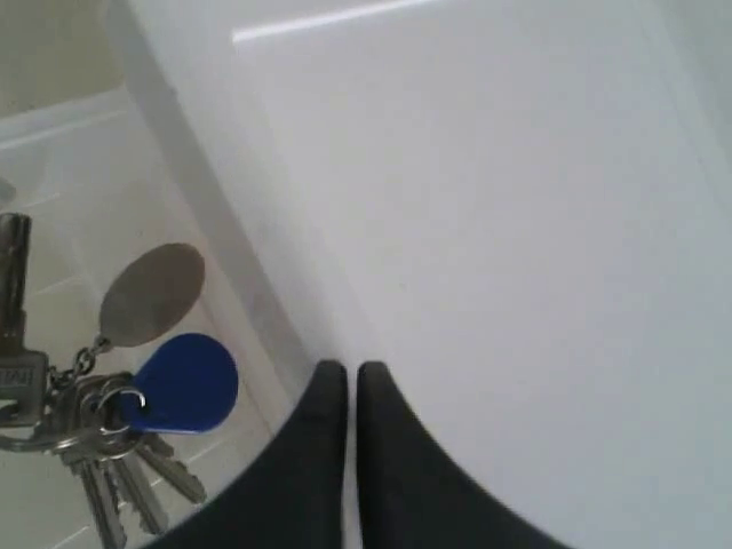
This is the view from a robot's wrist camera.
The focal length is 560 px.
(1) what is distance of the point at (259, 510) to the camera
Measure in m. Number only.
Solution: 0.066
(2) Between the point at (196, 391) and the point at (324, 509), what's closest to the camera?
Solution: point at (324, 509)
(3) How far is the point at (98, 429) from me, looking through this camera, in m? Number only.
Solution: 0.150
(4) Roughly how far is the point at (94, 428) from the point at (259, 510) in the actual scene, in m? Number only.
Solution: 0.104
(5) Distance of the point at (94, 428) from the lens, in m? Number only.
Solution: 0.150
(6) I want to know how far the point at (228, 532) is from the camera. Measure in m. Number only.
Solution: 0.061
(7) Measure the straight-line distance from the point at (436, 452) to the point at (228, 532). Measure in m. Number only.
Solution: 0.033
